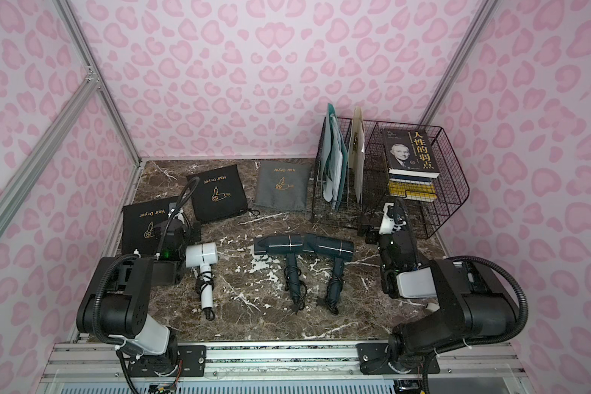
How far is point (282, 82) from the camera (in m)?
1.012
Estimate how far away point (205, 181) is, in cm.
113.5
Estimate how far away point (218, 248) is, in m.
0.961
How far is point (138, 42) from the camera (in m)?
0.904
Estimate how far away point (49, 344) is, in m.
0.768
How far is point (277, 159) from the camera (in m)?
1.238
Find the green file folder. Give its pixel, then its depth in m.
(335, 179), 0.921 m
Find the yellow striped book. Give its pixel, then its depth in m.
(419, 187), 0.972 m
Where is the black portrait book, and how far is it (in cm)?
(408, 152), 93.5 cm
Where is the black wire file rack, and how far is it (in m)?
(404, 177), 0.888 m
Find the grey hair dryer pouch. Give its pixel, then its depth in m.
(280, 185), 1.135 m
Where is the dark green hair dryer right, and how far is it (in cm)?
(341, 249), 89.3 cm
